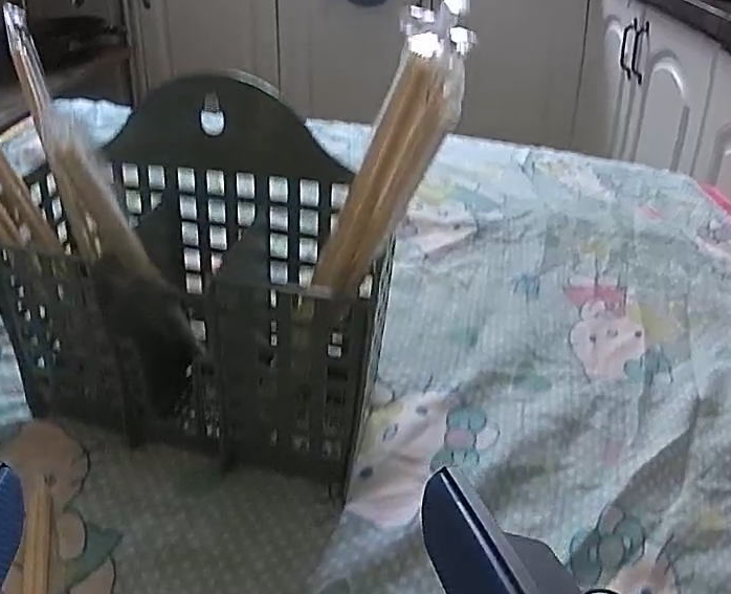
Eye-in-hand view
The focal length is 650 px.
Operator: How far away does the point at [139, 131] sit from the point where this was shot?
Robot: Roughly 281 mm from the viewpoint.
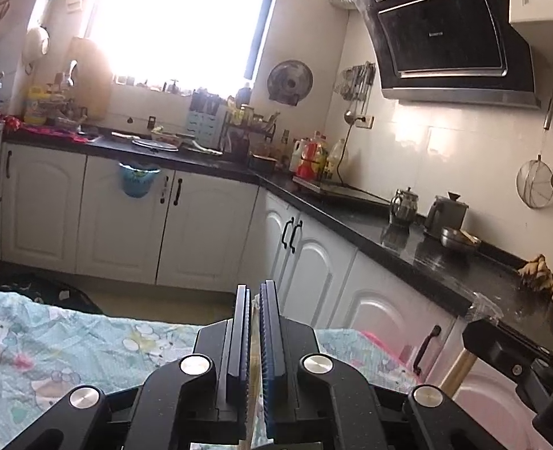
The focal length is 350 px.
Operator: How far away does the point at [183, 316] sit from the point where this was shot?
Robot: Roughly 1567 mm from the viewpoint.
